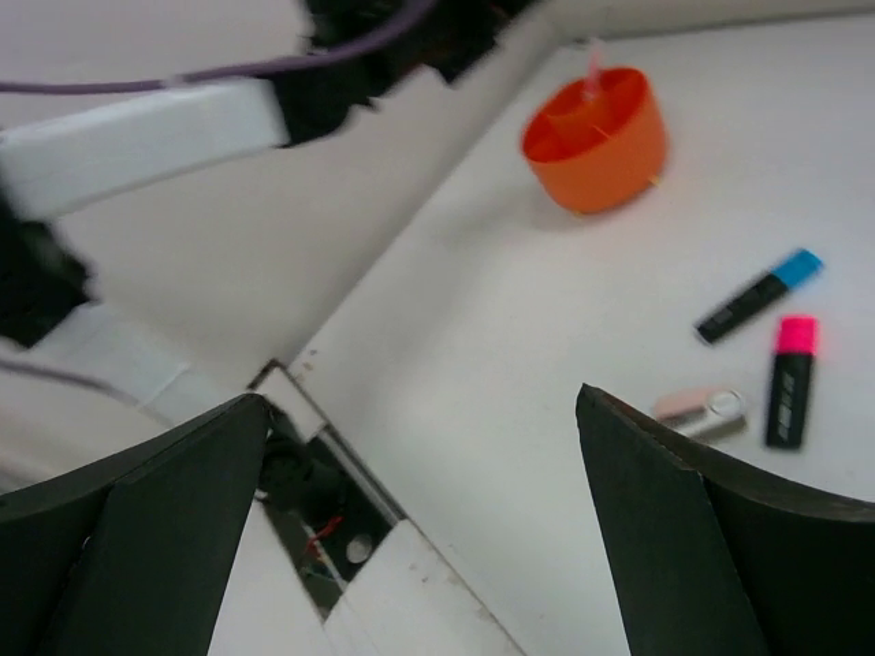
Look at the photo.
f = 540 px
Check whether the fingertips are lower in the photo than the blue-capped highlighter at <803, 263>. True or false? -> true
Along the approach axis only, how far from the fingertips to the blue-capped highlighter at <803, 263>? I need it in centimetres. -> about 23.6 centimeters
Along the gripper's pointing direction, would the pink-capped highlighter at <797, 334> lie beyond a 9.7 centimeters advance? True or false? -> true
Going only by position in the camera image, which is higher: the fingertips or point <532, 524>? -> the fingertips
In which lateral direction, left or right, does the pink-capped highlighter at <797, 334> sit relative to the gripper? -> right
